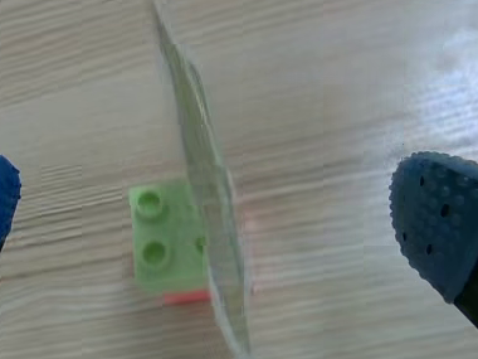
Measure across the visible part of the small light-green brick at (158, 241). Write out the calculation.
Physical size ≈ 2.3 cm
Edges: (133, 243), (205, 238)
Apparent size = √((205 - 133)² + (243 - 238)²) = 72 px
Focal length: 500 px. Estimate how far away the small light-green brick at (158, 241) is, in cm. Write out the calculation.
Distance from the camera = focal length · physical size / apparent size = 500 · 2.3 / 72 = 16.0 cm
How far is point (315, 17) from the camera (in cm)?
21.8
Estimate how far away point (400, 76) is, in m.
0.195
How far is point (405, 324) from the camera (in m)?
0.160
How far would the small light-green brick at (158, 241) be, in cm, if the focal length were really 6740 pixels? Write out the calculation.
Distance from the camera = focal length · physical size / apparent size = 6740 · 2.3 / 72 = 215.3 cm
